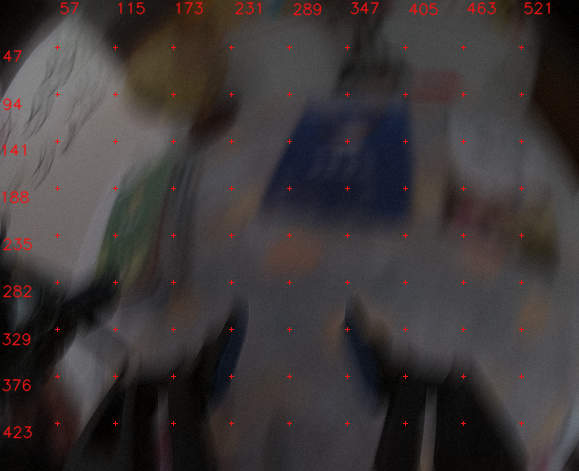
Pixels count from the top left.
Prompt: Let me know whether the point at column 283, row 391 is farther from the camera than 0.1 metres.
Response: yes

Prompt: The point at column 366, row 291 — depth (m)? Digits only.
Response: 0.184

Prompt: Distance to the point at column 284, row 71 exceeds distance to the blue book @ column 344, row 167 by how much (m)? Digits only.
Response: 0.127

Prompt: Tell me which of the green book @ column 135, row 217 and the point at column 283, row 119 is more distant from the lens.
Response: point at column 283, row 119

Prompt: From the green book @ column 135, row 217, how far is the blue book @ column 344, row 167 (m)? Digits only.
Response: 0.286

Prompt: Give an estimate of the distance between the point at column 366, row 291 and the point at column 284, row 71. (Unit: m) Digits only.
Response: 0.472

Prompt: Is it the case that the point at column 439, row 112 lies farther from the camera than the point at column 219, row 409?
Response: yes

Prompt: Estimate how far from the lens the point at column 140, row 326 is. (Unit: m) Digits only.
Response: 0.244

